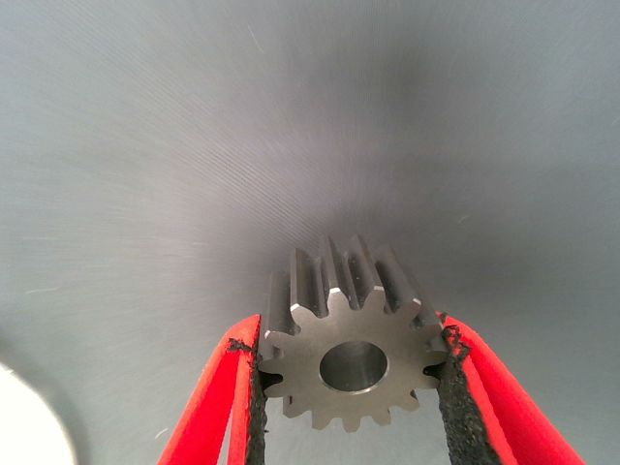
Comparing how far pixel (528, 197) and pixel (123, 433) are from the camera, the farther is pixel (123, 433).
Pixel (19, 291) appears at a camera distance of 128 mm.
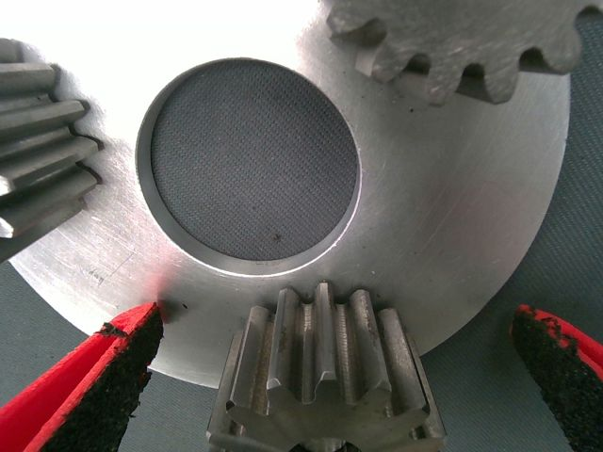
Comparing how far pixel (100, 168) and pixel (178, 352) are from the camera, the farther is pixel (178, 352).
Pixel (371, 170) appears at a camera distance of 82 mm.
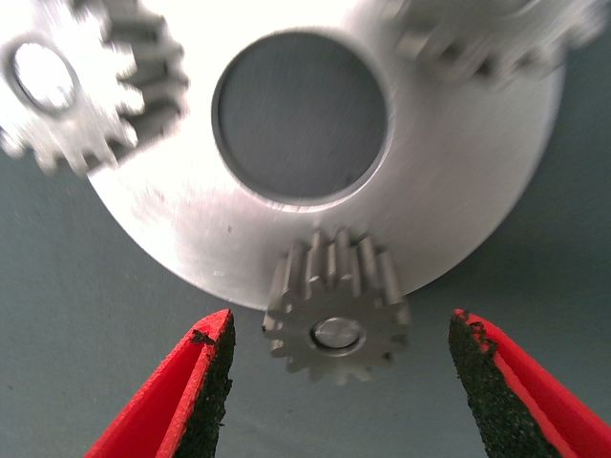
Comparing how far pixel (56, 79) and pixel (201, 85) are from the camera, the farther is pixel (201, 85).
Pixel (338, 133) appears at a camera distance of 112 mm.
